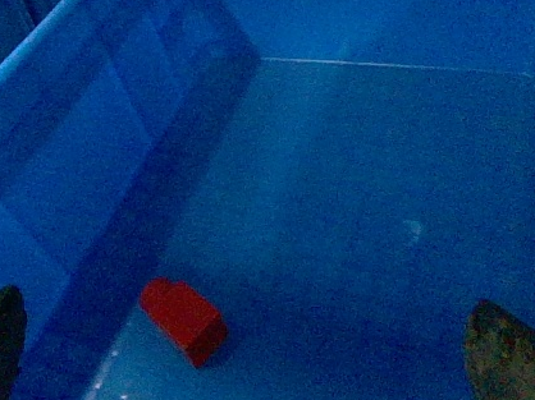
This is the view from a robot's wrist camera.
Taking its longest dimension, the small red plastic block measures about 6 cm.
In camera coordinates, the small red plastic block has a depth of 33 cm.
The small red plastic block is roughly 3 cm across.
